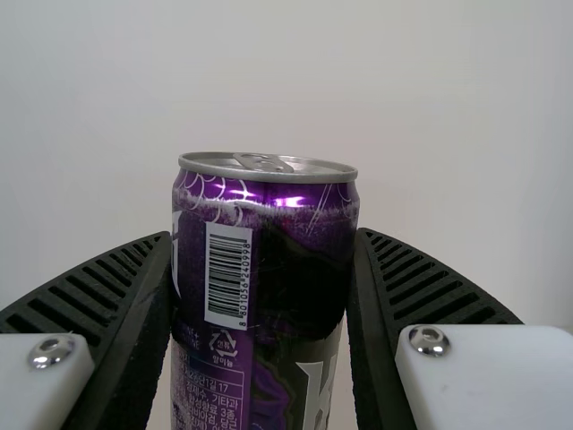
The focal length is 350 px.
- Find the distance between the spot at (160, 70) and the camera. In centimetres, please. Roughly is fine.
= 21
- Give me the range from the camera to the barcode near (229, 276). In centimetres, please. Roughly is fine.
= 9
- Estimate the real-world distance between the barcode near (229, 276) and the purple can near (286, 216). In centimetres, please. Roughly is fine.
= 2
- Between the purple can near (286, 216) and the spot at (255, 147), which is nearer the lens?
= purple can near (286, 216)
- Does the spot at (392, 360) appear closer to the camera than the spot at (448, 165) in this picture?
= yes
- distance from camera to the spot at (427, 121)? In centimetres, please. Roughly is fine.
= 23
